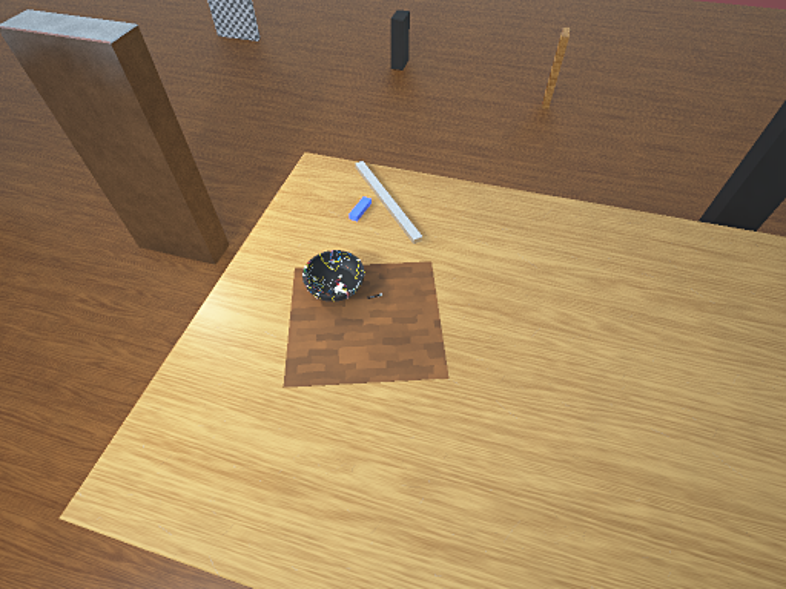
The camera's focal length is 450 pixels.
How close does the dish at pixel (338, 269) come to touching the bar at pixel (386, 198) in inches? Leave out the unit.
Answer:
4.9
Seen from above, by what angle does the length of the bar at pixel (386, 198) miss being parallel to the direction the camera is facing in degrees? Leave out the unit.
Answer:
27
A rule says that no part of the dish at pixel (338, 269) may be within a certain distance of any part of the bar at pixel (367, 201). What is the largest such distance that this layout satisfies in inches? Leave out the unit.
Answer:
4.6
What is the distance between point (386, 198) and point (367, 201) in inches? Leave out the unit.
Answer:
1.5
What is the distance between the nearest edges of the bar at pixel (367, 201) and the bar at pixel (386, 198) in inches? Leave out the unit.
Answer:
0.8
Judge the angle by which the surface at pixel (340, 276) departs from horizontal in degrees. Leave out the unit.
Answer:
1
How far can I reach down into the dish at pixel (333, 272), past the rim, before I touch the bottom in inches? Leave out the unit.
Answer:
1.1
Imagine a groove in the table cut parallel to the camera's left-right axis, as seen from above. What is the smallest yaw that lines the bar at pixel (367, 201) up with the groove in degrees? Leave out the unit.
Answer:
63
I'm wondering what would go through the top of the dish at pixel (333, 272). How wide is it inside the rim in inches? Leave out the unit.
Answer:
3.9
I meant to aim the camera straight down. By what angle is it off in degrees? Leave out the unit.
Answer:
37
